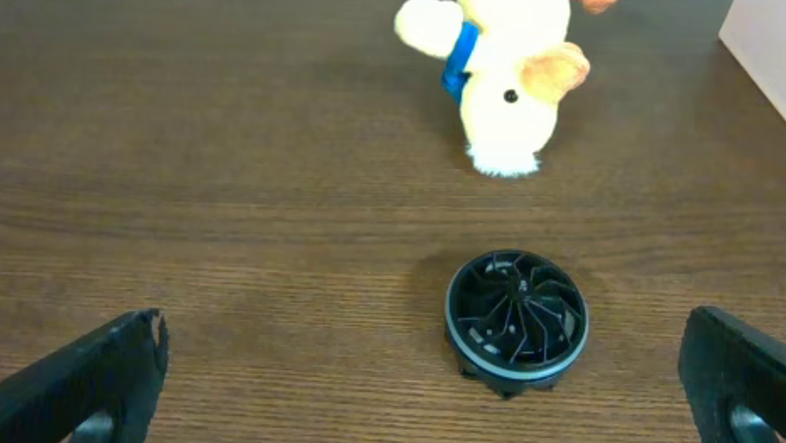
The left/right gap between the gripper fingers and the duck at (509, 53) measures 1.6 inches right.
